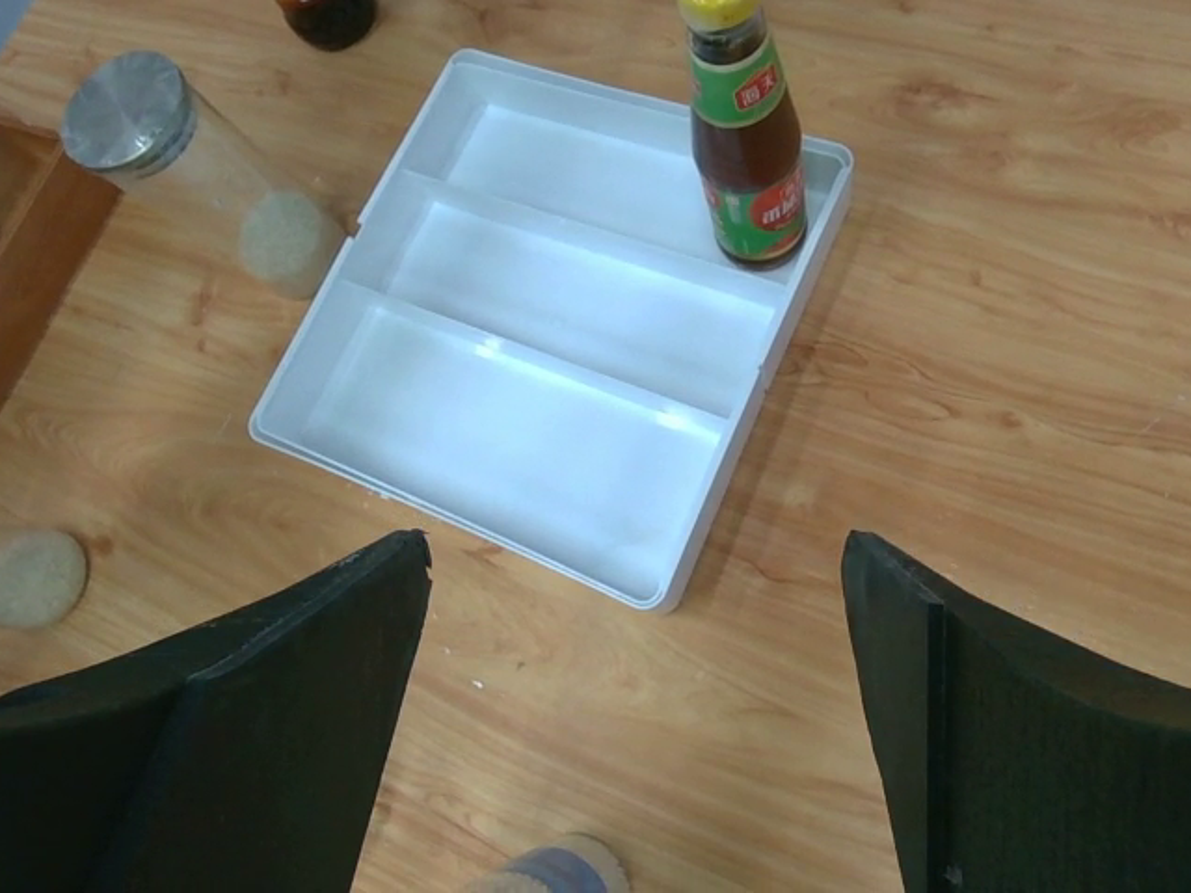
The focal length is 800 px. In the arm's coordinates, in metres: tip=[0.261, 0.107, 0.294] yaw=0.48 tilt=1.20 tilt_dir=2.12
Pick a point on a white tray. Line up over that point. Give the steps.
White tray: pixel (521, 380)
Going straight down, the gripper lands at: (753, 655)
Gap right in the picture ≈ -0.133 m
Gap up in the picture ≈ 0.161 m
Picture right, in the arm's axes = (cos(yaw), sin(yaw)) = (cos(0.48), sin(0.48)) = (0.887, 0.462)
Picture up, in the arm's axes = (-sin(yaw), cos(yaw)) = (-0.462, 0.887)
Move = gap right × picture right + gap up × picture up = -0.133 × (0.887, 0.462) + 0.161 × (-0.462, 0.887) = (-0.192, 0.081) m
Target = tip + move = (0.261, 0.107) + (-0.192, 0.081) = (0.069, 0.188) m
Length of the move = √((-0.192)² + 0.081²) = 0.208 m
Lined up to begin with (within 0.02 m)? 0.208 ≥ 0.02, so no
